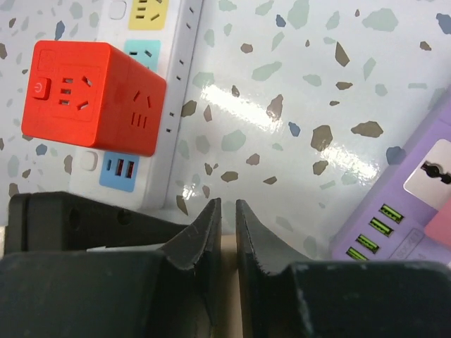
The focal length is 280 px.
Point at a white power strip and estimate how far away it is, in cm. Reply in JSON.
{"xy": [176, 38], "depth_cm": 20.6}
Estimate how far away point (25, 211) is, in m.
0.095
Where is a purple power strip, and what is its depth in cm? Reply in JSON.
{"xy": [406, 242], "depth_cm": 15.2}
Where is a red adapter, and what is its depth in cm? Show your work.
Pixel: (93, 98)
Edges: (87, 147), (104, 43)
Span in the image = √((104 − 87)² + (147 − 43)²) = 105 px
True span ≈ 5.7 cm
Distance = focal length × true span / span in the image = 280 × 5.7 / 105 = 15.2 cm
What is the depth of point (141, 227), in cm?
14.4
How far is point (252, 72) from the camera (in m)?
0.216
